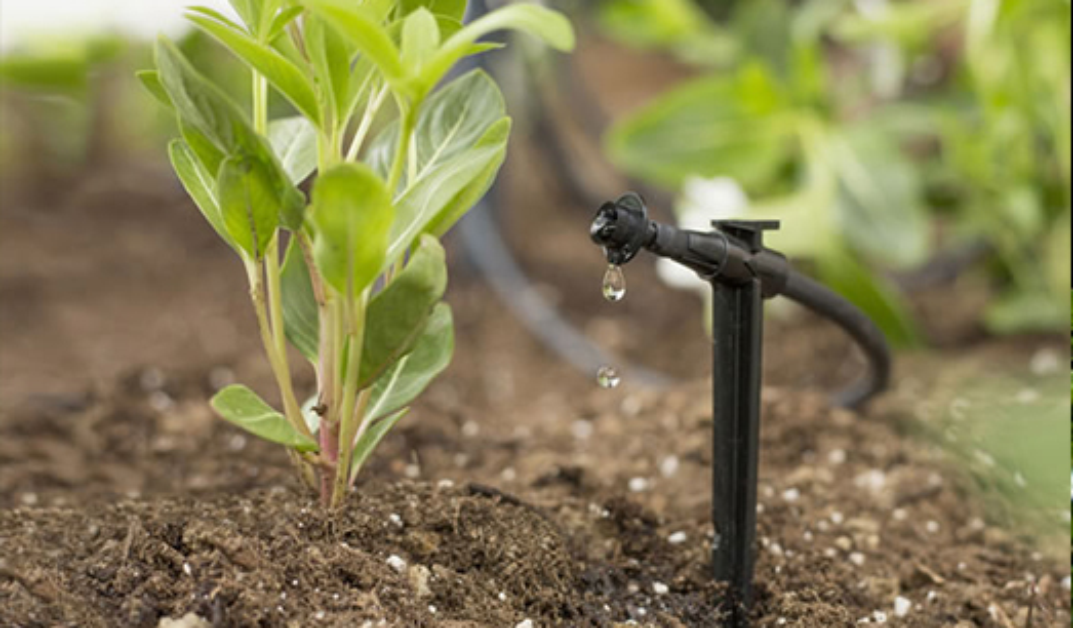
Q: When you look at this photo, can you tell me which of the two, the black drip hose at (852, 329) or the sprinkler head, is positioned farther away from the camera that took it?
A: The black drip hose
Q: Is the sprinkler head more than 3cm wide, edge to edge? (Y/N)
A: N
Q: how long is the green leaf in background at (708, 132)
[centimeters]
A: 6.4cm
